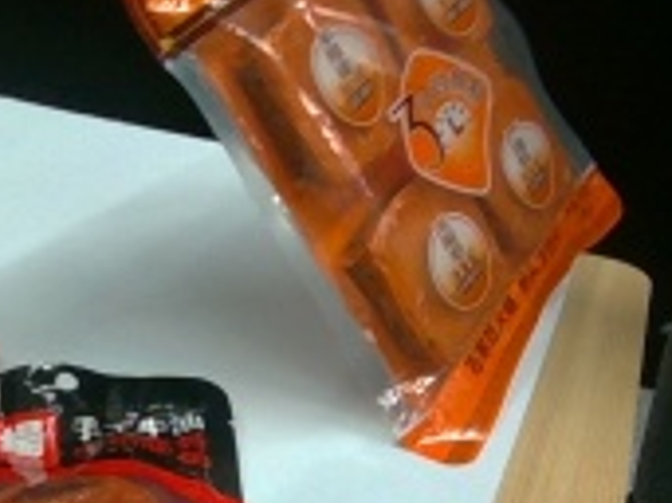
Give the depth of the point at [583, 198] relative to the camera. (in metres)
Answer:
0.407 metres
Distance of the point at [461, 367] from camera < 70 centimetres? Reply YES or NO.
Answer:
YES
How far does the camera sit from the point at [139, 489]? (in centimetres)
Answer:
24.0 centimetres
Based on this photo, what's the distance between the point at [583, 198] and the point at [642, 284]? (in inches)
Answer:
5.7 inches
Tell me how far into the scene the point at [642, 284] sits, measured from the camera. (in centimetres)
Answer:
53.0 centimetres
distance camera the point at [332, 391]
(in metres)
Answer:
0.341 metres
